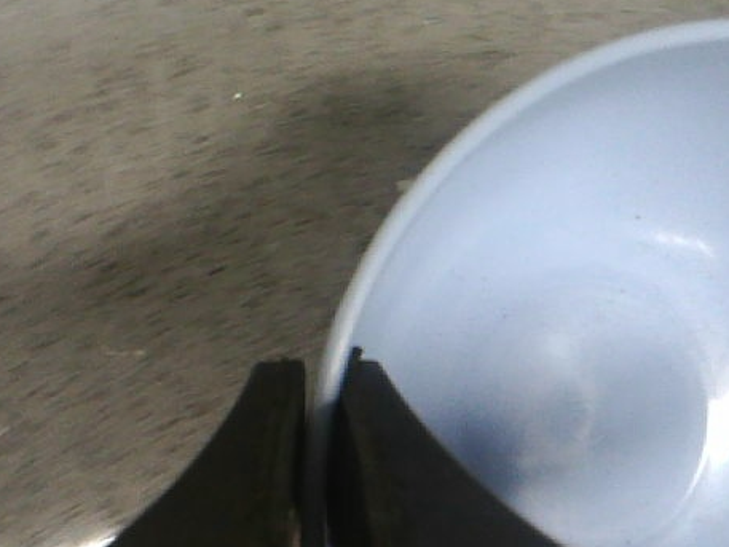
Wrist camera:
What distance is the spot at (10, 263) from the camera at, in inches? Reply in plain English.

The distance between the lens and the spot at (10, 263) is 9.3 inches.

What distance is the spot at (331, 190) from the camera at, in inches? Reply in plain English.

The distance between the lens and the spot at (331, 190) is 10.3 inches.

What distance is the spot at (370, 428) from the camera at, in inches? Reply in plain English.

The distance between the lens and the spot at (370, 428) is 3.8 inches.

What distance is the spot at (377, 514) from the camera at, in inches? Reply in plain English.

The distance between the lens and the spot at (377, 514) is 3.0 inches.

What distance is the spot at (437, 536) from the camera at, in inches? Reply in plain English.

The distance between the lens and the spot at (437, 536) is 2.9 inches.

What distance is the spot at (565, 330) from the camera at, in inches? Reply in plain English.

The distance between the lens and the spot at (565, 330) is 6.3 inches.

